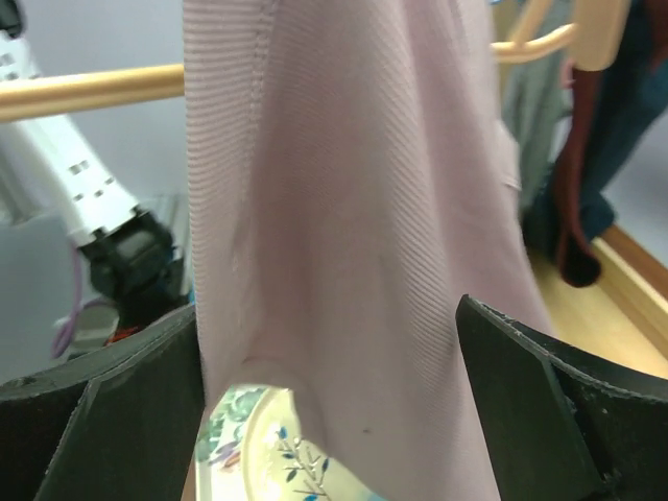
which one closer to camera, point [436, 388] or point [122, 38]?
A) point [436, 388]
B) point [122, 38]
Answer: A
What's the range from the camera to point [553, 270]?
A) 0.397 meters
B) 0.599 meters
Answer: B
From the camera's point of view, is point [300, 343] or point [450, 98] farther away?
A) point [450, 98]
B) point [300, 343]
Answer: B
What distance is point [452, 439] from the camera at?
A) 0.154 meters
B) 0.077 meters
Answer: A
